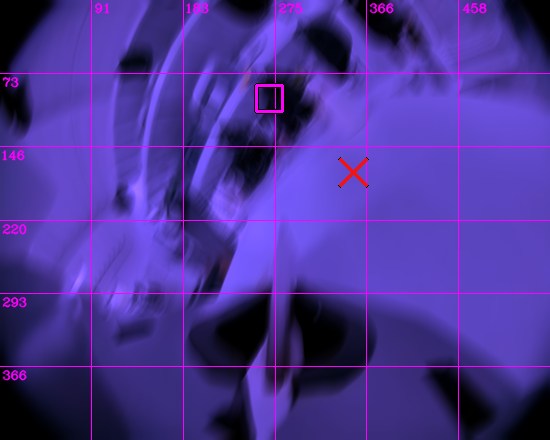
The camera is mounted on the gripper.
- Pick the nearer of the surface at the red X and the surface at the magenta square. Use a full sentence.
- Looking at the surface at the red X and the surface at the magenta square, what sits nearer the lens is the surface at the red X.
